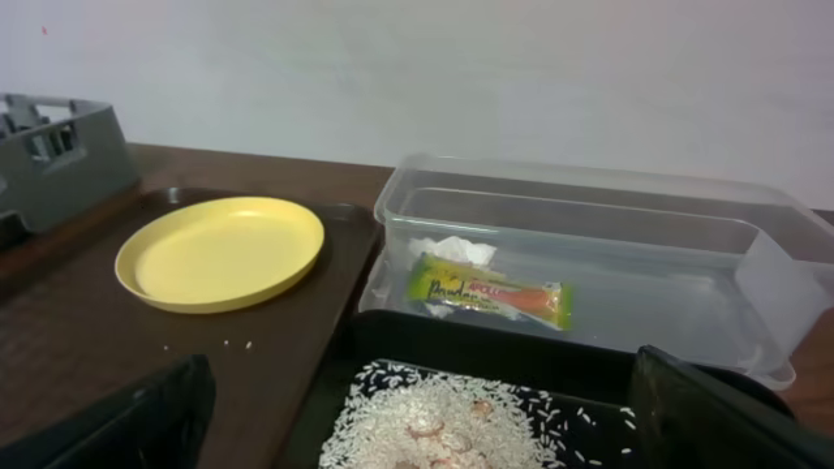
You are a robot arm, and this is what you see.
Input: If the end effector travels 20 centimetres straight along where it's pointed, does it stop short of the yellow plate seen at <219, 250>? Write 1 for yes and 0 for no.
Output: 1
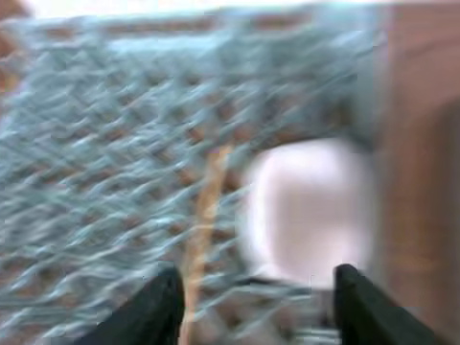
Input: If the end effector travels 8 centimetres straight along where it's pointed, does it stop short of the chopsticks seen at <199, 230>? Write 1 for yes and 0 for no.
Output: 1
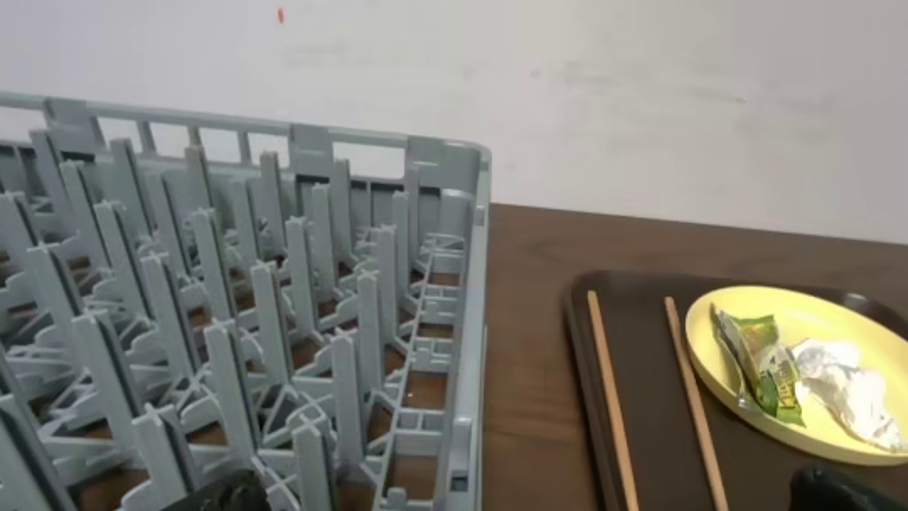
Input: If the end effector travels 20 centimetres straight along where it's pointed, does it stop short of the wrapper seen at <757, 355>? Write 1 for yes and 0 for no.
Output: 1
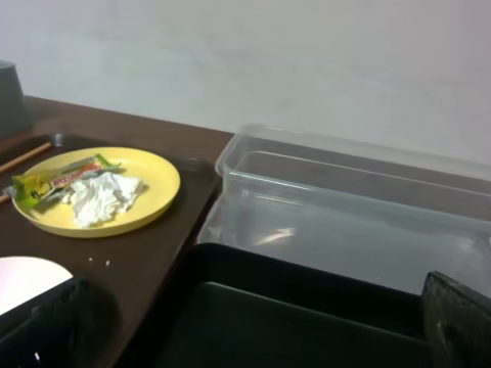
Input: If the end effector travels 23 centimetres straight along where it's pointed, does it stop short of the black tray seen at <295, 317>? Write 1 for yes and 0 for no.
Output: 0
